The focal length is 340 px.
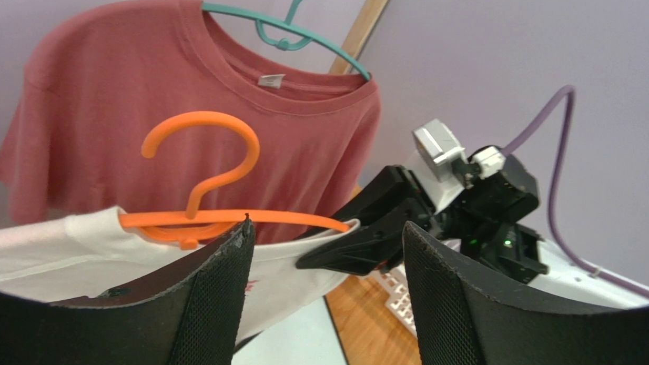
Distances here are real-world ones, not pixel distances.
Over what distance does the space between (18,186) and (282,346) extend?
0.350 meters

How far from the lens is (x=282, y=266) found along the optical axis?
30.9 cm

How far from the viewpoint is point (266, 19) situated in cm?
33.6

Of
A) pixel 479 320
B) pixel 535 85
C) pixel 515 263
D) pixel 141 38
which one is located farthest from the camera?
pixel 535 85

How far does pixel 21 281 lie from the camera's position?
0.211m

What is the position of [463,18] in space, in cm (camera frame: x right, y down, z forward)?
(28.7, -33.9, 69.9)

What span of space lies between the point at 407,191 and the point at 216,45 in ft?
0.783

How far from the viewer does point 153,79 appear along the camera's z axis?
335mm

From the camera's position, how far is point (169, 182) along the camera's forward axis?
0.421 meters

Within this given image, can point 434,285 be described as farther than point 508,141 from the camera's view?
No

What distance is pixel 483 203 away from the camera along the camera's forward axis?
330mm

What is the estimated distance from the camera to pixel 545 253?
1.219 ft

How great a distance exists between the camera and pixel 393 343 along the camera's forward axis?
70.1cm

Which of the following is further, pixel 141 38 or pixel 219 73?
pixel 219 73

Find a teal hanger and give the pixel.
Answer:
(288, 33)

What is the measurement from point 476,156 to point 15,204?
1.555 feet

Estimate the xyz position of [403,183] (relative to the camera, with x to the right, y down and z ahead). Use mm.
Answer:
(71, 1, 309)

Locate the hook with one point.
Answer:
(251, 149)

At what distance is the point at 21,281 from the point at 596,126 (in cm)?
82.2
